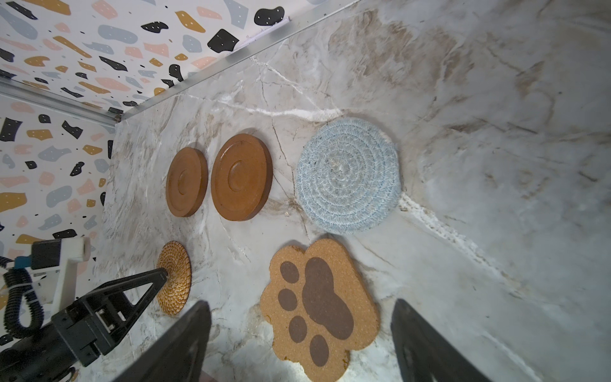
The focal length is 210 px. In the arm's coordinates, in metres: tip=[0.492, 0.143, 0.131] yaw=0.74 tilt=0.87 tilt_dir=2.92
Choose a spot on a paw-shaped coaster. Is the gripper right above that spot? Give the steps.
Paw-shaped coaster: pixel (319, 309)
Spot straight below the gripper: (373, 277)
Gap right in the picture ≈ -0.051 m
Gap up in the picture ≈ -0.031 m
Picture right, in the arm's axes = (cos(yaw), sin(yaw)) = (cos(0.74), sin(0.74)) = (0.738, 0.674)
Picture up, in the arm's axes = (-sin(yaw), cos(yaw)) = (-0.674, 0.738)
Move = gap right × picture right + gap up × picture up = -0.051 × (0.738, 0.674) + (-0.031) × (-0.674, 0.738) = (-0.017, -0.057) m
Goal = tip + move = (0.492, 0.143) + (-0.017, -0.057) = (0.475, 0.086) m
Length of the move = √((-0.017)² + (-0.057)²) = 0.059 m
Lined up (within 0.02 m)? 0.059 ≥ 0.02, so no
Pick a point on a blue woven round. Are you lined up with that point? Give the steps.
Blue woven round: pixel (347, 180)
Spot straight below the gripper: (373, 277)
Gap right in the picture ≈ -0.016 m
Gap up in the picture ≈ 0.079 m
Picture right, in the arm's axes = (cos(yaw), sin(yaw)) = (cos(0.74), sin(0.74)) = (0.738, 0.674)
Picture up, in the arm's axes = (-sin(yaw), cos(yaw)) = (-0.674, 0.738)
Move = gap right × picture right + gap up × picture up = -0.016 × (0.738, 0.674) + 0.079 × (-0.674, 0.738) = (-0.065, 0.048) m
Goal = tip + move = (0.492, 0.143) + (-0.065, 0.048) = (0.427, 0.191) m
Length of the move = √((-0.065)² + 0.048²) = 0.081 m
Lined up (within 0.02 m)? 0.081 ≥ 0.02, so no
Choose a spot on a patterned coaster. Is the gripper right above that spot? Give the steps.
Patterned coaster: pixel (172, 296)
Spot straight below the gripper: (373, 277)
Gap right in the picture ≈ -0.312 m
Gap up in the picture ≈ -0.054 m
Picture right, in the arm's axes = (cos(yaw), sin(yaw)) = (cos(0.74), sin(0.74)) = (0.738, 0.674)
Picture up, in the arm's axes = (-sin(yaw), cos(yaw)) = (-0.674, 0.738)
Move = gap right × picture right + gap up × picture up = -0.312 × (0.738, 0.674) + (-0.054) × (-0.674, 0.738) = (-0.194, -0.250) m
Goal = tip + move = (0.492, 0.143) + (-0.194, -0.250) = (0.298, -0.107) m
Length of the move = √((-0.194)² + (-0.250)²) = 0.316 m
Lined up (within 0.02 m)? 0.316 ≥ 0.02, so no
